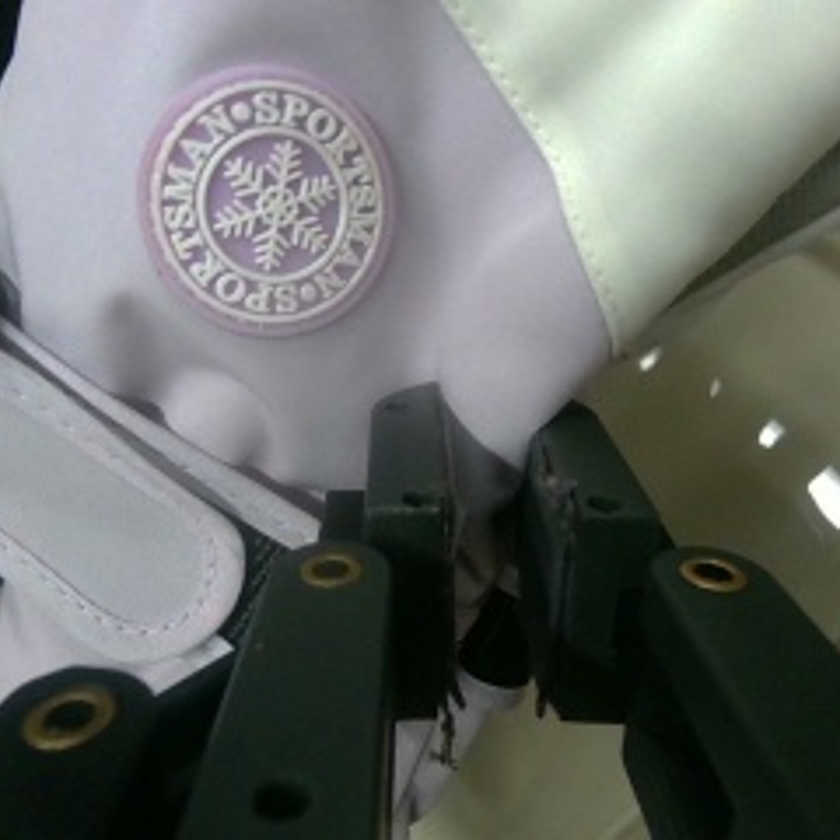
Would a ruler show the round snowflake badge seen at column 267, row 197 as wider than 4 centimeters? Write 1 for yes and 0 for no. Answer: 0
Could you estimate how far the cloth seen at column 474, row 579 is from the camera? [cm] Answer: 10.6 centimeters
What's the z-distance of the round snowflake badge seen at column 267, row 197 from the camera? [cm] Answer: 8.2 centimeters
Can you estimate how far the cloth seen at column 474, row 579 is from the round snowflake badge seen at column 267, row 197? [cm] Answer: 5.8 centimeters
